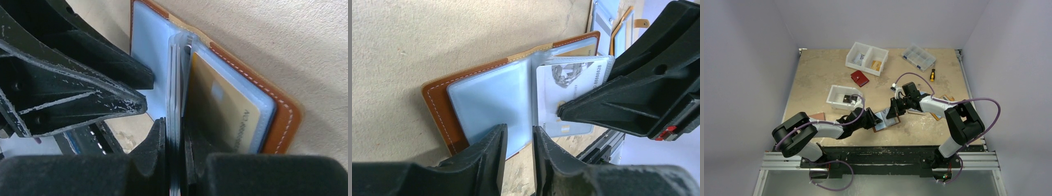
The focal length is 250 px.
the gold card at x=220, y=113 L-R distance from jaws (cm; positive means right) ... +2.4
